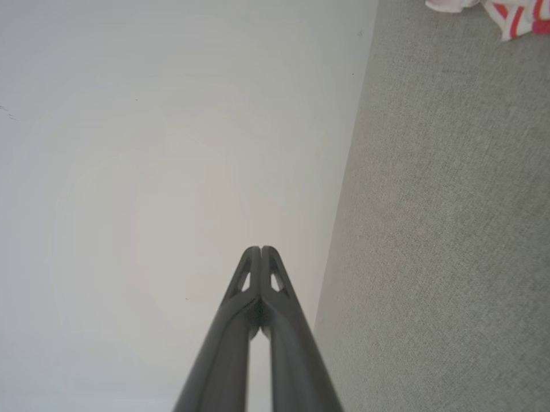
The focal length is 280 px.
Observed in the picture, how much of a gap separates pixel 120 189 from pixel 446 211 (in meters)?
0.60

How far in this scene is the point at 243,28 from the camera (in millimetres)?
488

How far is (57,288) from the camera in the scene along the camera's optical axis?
0.68 meters

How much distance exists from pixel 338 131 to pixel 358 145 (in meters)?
0.27

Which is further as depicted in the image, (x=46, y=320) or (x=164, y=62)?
(x=46, y=320)

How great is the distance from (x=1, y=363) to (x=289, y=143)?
1.04 meters

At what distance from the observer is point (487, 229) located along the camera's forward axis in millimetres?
157

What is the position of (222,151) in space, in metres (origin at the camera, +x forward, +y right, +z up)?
(0.589, -0.109, 0.113)

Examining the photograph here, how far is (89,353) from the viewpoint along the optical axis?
2.622 feet

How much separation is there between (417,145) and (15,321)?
3.326 feet

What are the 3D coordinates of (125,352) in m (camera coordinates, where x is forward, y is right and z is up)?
(0.815, -0.447, -0.438)

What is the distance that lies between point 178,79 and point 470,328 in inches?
21.33

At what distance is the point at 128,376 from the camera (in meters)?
0.87

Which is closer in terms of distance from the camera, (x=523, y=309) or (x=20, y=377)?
(x=523, y=309)

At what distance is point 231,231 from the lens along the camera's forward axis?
26.77 inches

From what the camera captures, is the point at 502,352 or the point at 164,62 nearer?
the point at 502,352

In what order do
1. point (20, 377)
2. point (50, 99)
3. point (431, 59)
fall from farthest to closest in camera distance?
point (20, 377)
point (50, 99)
point (431, 59)

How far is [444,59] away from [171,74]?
1.498 ft

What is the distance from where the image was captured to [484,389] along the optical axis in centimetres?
15.6

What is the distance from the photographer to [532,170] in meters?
0.13

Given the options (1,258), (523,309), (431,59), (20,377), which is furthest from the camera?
(20,377)

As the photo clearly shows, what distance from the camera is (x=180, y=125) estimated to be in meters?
0.55

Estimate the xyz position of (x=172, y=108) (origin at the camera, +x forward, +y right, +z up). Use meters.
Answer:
(0.534, -0.196, 0.187)
